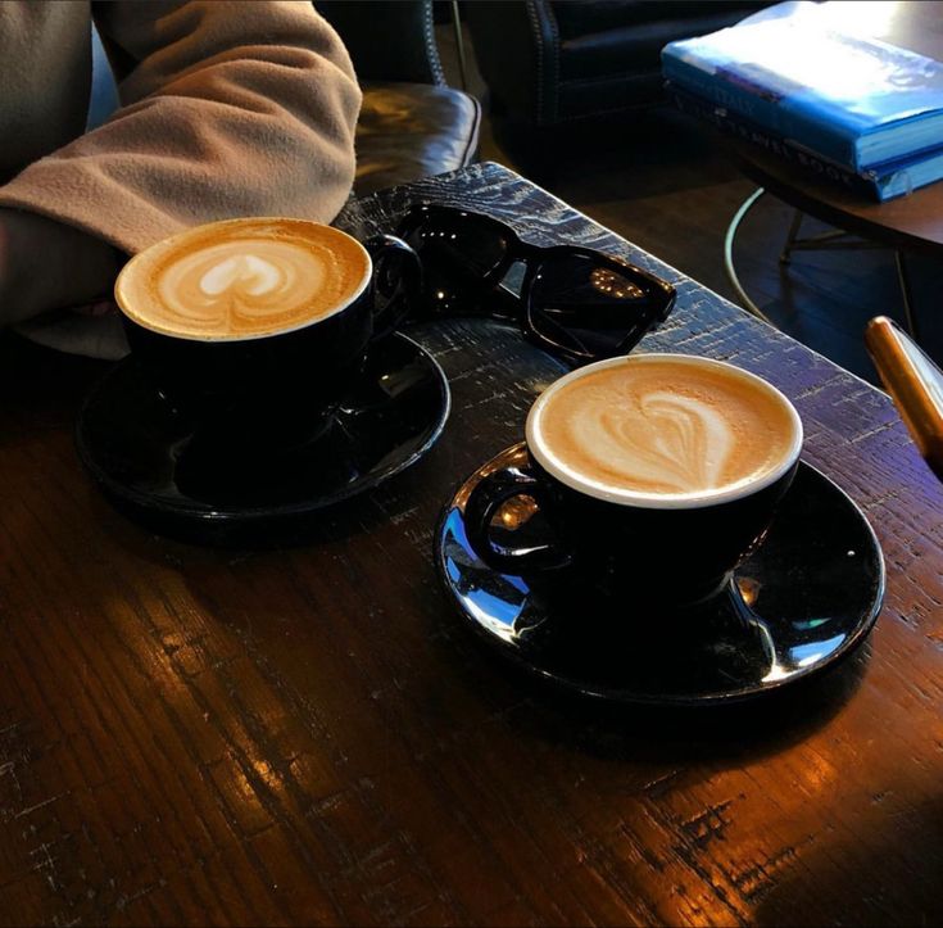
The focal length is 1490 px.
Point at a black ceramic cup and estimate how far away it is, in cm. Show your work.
Pixel: (624, 516)
Opposite edges: (467, 532), (785, 490)
Size in the image = sqrt((785 - 467)^2 + (532 - 490)^2) = 321 px
Real size: about 10.7 cm
Depth = focal length * real size / size in the image = 1490 * 10.7 / 321 = 49.7 cm
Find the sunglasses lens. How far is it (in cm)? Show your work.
Pixel: (593, 306)
Opposite edges: (530, 299), (666, 313)
Size in the image = sqrt((666 - 530)^2 + (313 - 299)^2) = 137 px
Real size: about 6.1 cm
Depth = focal length * real size / size in the image = 1490 * 6.1 / 137 = 66.3 cm
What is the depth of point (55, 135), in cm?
88.2
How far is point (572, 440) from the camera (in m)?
0.509
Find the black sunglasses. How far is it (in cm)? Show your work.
Pixel: (548, 284)
Opposite edges: (397, 232), (663, 320)
Size in the image = sqrt((663 - 397)^2 + (320 - 232)^2) = 280 px
Real size: about 13.0 cm
Depth = focal length * real size / size in the image = 1490 * 13.0 / 280 = 69.2 cm
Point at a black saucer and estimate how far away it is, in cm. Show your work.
Pixel: (698, 641)
Opposite edges: (463, 618), (883, 594)
Size in the image = sqrt((883 - 463)^2 + (618 - 594)^2) = 421 px
Real size: about 14.6 cm
Depth = focal length * real size / size in the image = 1490 * 14.6 / 421 = 51.7 cm
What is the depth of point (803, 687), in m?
0.496
